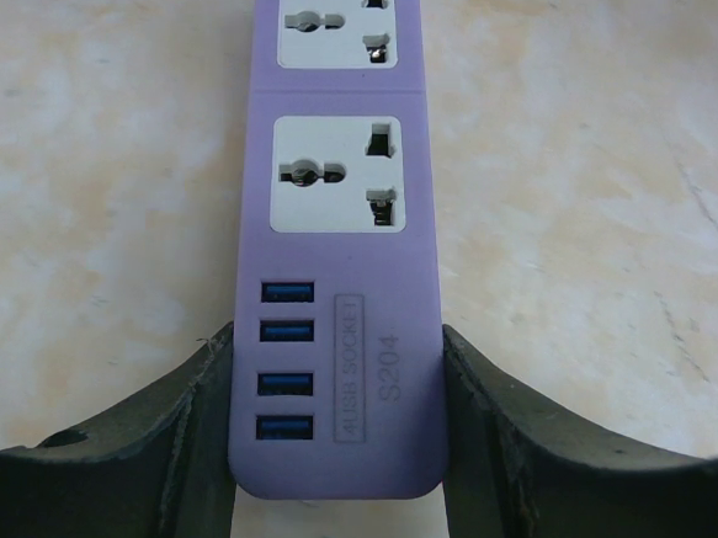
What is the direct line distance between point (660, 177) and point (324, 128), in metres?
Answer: approx. 0.128 m
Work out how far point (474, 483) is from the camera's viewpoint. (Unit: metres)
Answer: approx. 0.108 m
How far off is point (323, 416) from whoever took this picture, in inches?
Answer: approx. 4.7 in
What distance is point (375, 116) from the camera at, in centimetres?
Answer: approx. 14.3 cm
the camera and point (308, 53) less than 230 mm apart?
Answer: yes
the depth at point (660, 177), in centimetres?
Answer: approx. 19.3 cm
